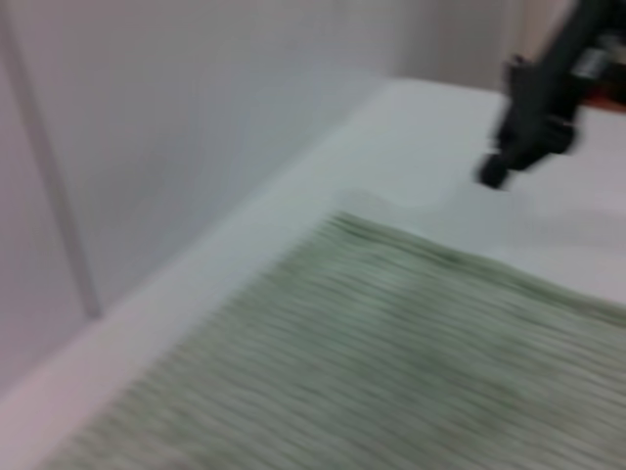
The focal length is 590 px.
the surface at (103, 138) distance from lens (inches): 14.9
far object the surface at (316, 140) vs the surface at (100, 235): surface at (316, 140)
the surface at (283, 175) camera distance (inches): 22.6
distance from camera to the surface at (120, 241) (inches): 16.3
distant one of the surface at (428, 63), the surface at (357, 288): surface at (428, 63)
Distance (the surface at (357, 288), the surface at (120, 241)) (inches): 6.6
